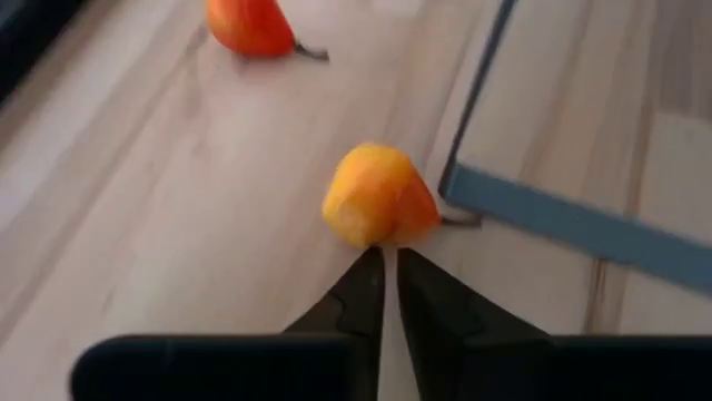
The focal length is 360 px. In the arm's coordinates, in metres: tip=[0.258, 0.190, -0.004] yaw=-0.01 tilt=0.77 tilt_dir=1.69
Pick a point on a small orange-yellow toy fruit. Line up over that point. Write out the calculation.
Small orange-yellow toy fruit: at (379, 209)
Going straight down, the gripper lands at: (393, 272)
Gap right in the picture ≈ -0.002 m
Gap up in the picture ≈ 0.013 m
Picture right, in the arm's axes = (cos(yaw), sin(yaw)) = (cos(-0.01), sin(-0.01)) = (1.000, -0.010)
Picture up, in the arm's axes = (-sin(yaw), cos(yaw)) = (0.010, 1.000)
Move = gap right × picture right + gap up × picture up = -0.002 × (1.000, -0.010) + 0.013 × (0.010, 1.000) = (-0.002, 0.013) m
Goal = tip + move = (0.258, 0.190) + (-0.002, 0.013) = (0.256, 0.203) m
Length of the move = √((-0.002)² + 0.013²) = 0.013 m
Lined up before the move (within 0.02 m)? 0.013 < 0.02, so yes
